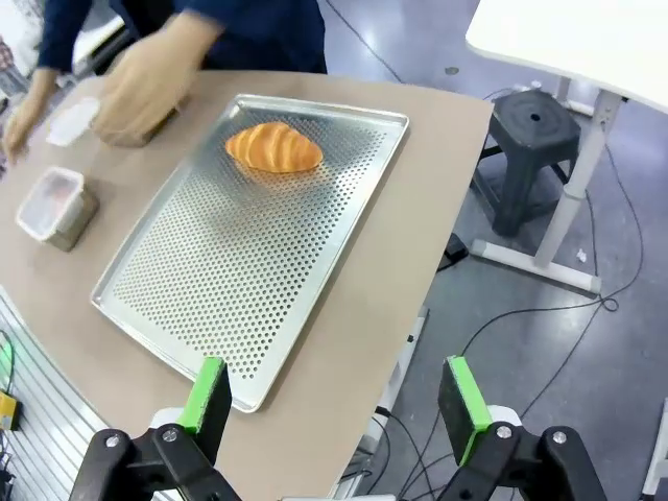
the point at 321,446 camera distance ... 31.9 cm
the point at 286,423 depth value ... 33.5 cm
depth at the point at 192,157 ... 54.3 cm
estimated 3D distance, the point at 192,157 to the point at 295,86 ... 20.5 cm
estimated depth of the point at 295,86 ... 57.9 cm
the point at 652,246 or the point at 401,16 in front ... The point at 652,246
